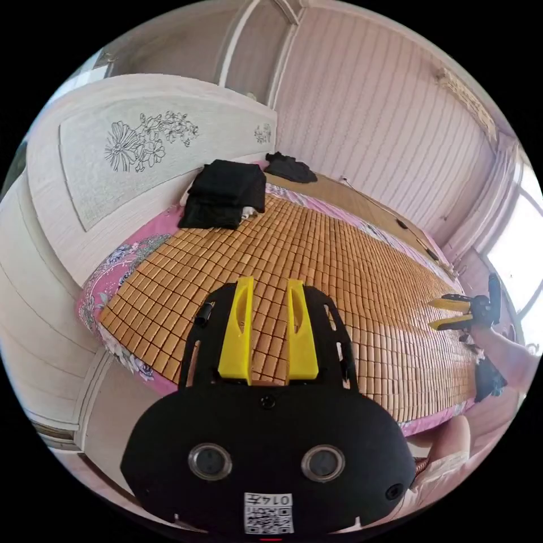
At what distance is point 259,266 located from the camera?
0.433 metres

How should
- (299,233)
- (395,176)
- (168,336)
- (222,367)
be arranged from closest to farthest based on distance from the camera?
(222,367)
(168,336)
(299,233)
(395,176)

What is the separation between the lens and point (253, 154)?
1.035m

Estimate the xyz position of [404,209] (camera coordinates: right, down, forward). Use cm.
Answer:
(163.8, -83.6, 146.7)

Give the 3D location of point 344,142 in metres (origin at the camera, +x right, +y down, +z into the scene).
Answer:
(0.752, -1.404, 1.211)

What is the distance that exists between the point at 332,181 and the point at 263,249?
4.708ft

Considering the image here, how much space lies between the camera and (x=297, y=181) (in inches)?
42.35

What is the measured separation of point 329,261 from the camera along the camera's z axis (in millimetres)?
523

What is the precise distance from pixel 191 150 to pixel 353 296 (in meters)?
0.831

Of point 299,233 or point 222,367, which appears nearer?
point 222,367

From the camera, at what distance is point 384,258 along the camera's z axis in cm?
66.2

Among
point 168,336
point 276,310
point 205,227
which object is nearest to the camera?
point 168,336

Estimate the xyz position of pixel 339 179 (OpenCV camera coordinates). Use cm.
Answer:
(75.9, -110.6, 152.2)

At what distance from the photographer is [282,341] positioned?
0.314m

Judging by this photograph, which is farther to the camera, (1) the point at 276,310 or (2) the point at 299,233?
(2) the point at 299,233

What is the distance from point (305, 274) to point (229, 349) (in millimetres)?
404

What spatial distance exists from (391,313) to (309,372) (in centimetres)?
55.0

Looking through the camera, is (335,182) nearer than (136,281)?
No

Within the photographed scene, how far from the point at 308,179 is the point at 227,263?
115.8cm

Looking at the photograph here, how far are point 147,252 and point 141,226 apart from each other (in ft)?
0.497

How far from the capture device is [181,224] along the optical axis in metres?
0.464

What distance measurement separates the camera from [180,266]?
0.369m

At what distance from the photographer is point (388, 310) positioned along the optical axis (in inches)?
17.45
